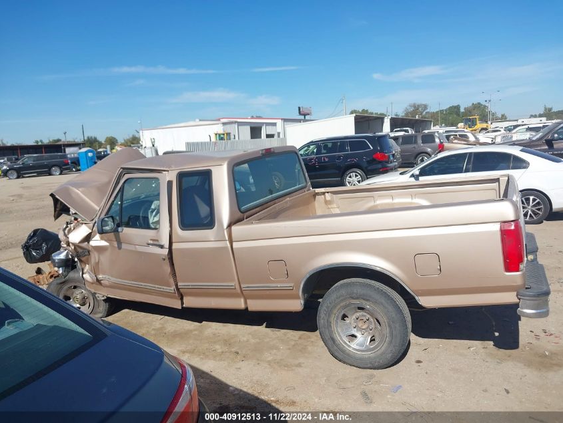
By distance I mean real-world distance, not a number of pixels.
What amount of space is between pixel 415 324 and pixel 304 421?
73.0 inches

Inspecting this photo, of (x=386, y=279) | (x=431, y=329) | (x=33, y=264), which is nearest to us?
(x=386, y=279)

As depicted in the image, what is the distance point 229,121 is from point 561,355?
1494 inches

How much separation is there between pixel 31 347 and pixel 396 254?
2.48m

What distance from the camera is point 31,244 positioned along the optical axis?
6243mm

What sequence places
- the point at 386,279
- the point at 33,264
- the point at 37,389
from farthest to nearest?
the point at 33,264, the point at 386,279, the point at 37,389

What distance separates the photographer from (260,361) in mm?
3949

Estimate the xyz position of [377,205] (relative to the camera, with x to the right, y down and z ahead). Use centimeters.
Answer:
(120, -8, 533)

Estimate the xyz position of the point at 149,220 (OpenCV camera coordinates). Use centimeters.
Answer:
(-135, 9, 433)

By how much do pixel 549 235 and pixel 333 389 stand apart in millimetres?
5829

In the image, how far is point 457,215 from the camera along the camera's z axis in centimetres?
311

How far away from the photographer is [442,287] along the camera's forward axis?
3268 mm

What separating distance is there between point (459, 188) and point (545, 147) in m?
8.68

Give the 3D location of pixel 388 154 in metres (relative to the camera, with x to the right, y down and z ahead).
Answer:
(3.68, -1.95, 14.58)

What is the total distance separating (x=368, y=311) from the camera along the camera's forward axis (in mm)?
3534

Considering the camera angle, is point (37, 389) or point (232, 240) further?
point (232, 240)

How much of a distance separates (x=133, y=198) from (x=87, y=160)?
32.2 meters

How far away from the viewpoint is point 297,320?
4754 mm

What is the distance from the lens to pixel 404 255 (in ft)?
10.7

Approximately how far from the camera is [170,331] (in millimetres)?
4780

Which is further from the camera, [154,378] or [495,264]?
[495,264]

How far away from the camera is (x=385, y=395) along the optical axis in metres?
3.28

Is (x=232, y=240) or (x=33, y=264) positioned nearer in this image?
(x=232, y=240)
